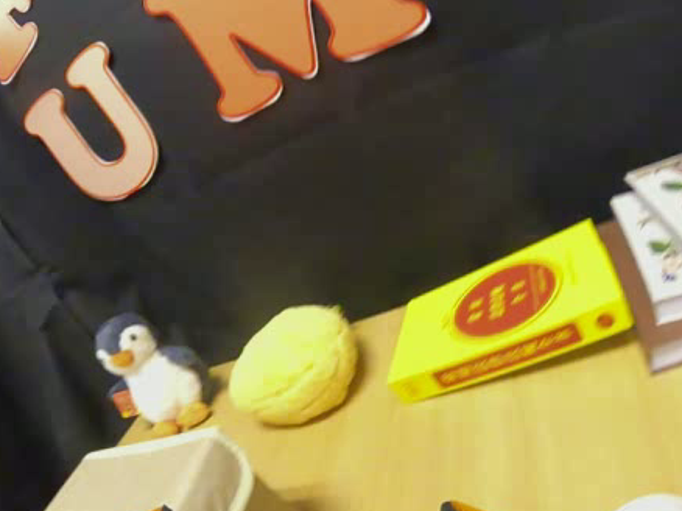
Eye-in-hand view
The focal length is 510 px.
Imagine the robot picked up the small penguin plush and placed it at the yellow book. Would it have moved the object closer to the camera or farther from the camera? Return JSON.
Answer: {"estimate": "closer"}
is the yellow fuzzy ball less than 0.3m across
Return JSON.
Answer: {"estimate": true}
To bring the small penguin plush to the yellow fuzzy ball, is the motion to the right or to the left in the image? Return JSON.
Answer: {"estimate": "right"}
